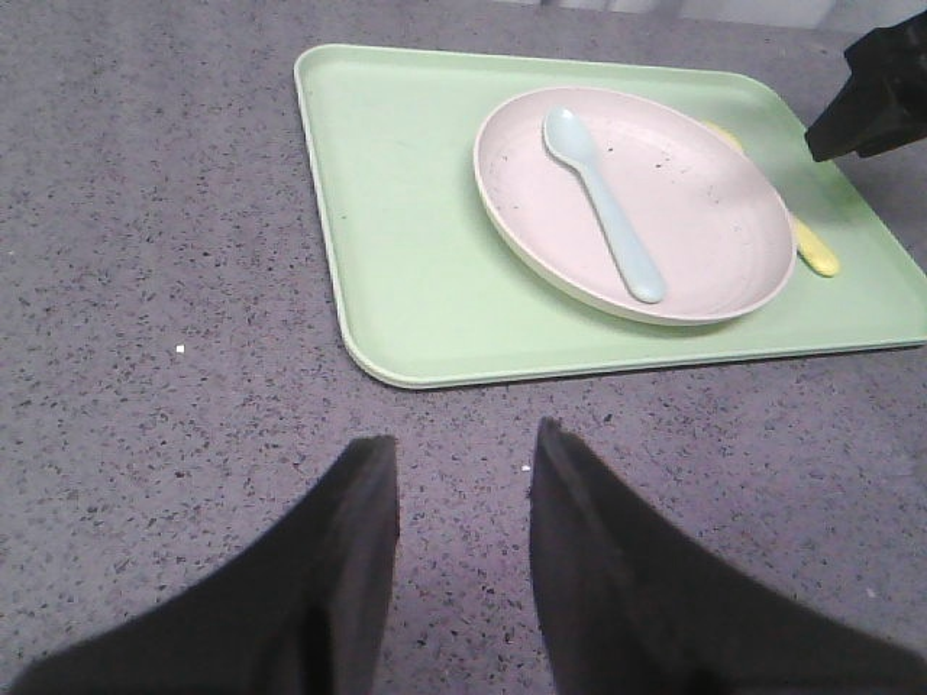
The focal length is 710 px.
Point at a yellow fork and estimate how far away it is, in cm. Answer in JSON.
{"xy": [814, 254], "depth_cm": 45.6}
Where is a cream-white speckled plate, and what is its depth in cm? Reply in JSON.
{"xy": [633, 203], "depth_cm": 45.0}
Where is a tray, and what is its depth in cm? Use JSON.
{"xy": [407, 217], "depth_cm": 40.1}
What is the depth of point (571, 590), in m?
0.092
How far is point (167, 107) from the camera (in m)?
0.415
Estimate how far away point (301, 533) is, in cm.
8.4
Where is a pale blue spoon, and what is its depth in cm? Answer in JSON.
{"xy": [604, 203], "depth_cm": 43.0}
